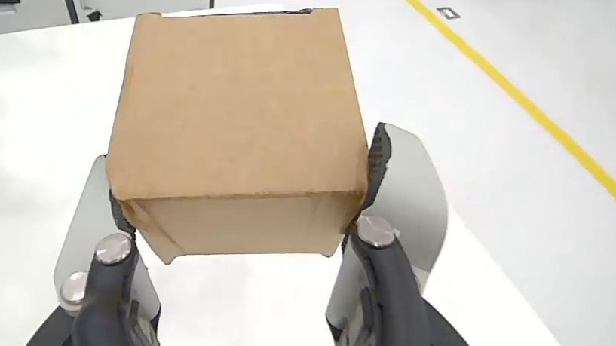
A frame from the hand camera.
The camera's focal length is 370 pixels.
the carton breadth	7 cm
